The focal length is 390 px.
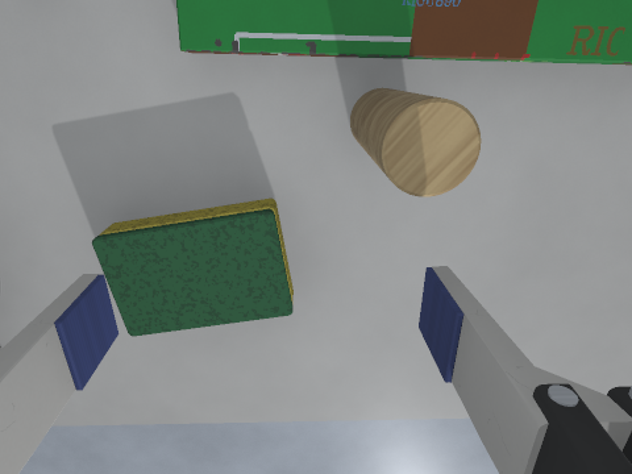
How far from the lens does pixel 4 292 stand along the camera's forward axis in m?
0.224

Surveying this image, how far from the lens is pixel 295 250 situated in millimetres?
221

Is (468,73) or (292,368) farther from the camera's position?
(292,368)

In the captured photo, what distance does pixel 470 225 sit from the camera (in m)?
0.219

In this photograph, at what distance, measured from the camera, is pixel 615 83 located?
0.194 metres

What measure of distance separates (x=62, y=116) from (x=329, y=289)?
0.169 meters

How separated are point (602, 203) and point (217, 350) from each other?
237 millimetres

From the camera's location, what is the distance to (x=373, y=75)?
18.7cm

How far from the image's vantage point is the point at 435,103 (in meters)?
0.114

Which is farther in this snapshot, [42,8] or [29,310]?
[29,310]

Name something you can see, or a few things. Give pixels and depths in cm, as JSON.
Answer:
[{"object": "sponge", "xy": [198, 267], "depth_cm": 19.5}, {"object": "cylinder", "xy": [416, 138], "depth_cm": 11.7}]

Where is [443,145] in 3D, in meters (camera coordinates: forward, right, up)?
(0.118, 0.038, 0.027)

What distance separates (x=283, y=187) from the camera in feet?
0.676

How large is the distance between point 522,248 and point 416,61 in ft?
0.393

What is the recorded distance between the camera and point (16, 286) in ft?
0.729

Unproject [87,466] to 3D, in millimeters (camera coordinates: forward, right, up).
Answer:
(285, -174, -175)

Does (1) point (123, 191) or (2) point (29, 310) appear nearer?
(1) point (123, 191)
